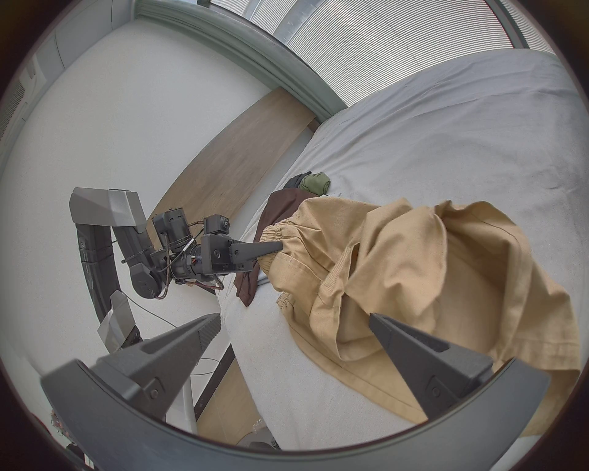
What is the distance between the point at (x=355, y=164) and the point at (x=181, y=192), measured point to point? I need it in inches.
33.0 in
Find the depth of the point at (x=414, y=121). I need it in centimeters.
29.8 cm
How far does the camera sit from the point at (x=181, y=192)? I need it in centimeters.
72.8 cm
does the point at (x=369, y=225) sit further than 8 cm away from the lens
yes
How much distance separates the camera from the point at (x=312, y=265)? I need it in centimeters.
20.8 cm
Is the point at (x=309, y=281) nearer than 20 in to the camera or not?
yes
